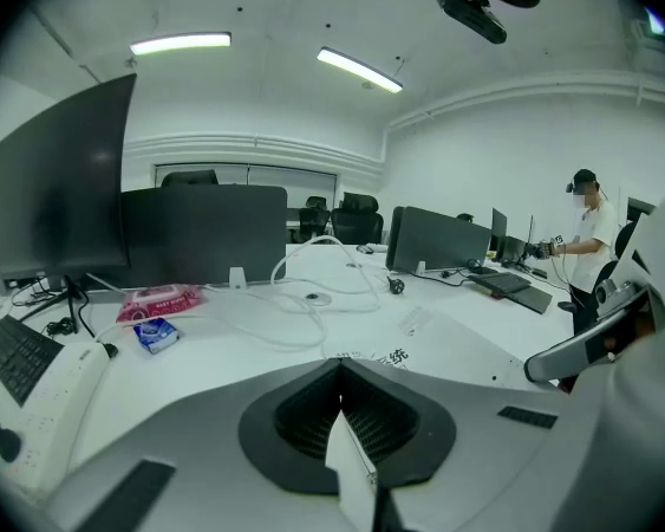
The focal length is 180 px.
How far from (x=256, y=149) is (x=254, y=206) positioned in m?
3.024

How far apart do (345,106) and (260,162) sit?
1902 mm

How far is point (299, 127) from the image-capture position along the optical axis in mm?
2612

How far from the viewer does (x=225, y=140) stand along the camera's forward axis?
7.105 feet

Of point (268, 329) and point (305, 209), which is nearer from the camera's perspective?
point (268, 329)

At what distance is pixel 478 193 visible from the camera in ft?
6.201

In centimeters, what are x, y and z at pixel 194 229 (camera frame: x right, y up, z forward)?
(-31.6, 8.4, 34.9)

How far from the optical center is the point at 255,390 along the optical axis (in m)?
0.062

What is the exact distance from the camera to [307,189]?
11.564 feet

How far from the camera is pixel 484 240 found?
85.2 cm

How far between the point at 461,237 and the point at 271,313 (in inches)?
34.41

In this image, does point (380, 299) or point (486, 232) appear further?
point (486, 232)

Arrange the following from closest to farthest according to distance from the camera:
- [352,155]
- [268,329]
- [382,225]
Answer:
[268,329] < [382,225] < [352,155]

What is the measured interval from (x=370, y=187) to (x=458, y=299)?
382.8 centimetres

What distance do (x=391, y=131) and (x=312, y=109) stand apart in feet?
5.283

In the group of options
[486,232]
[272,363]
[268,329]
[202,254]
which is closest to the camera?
[272,363]

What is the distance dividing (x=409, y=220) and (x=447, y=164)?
2656 mm

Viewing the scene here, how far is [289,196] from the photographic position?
3437 mm

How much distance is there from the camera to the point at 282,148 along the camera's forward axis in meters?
2.606

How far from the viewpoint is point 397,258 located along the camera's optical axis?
0.618 m

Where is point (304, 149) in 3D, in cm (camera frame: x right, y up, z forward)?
(-48.3, 195.1, 268.2)

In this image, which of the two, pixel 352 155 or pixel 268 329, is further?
pixel 352 155

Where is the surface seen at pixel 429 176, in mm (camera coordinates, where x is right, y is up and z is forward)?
(1601, 1503, 2577)
